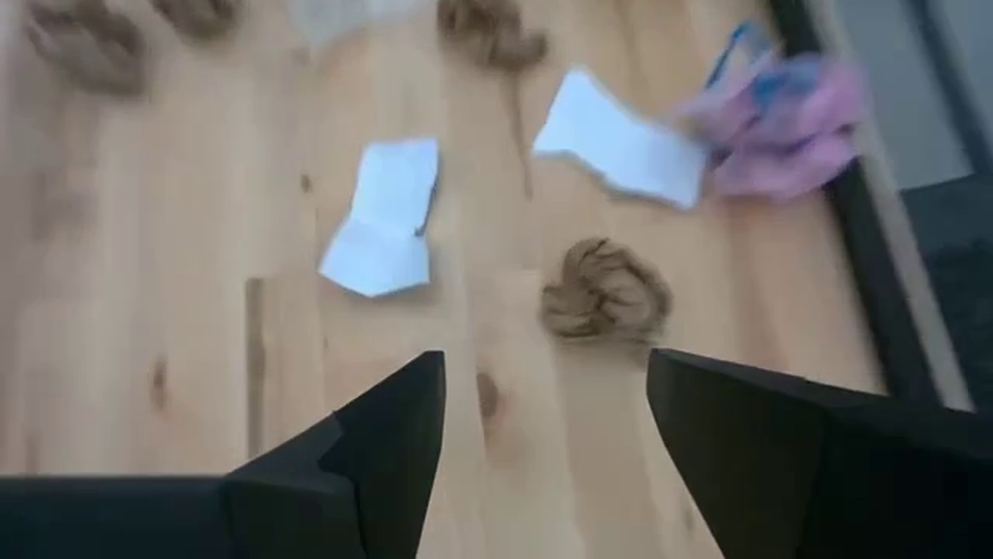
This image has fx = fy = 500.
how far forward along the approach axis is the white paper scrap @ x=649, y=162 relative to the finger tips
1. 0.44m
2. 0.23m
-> 2. 0.23m
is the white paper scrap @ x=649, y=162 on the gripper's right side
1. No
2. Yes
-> 2. Yes
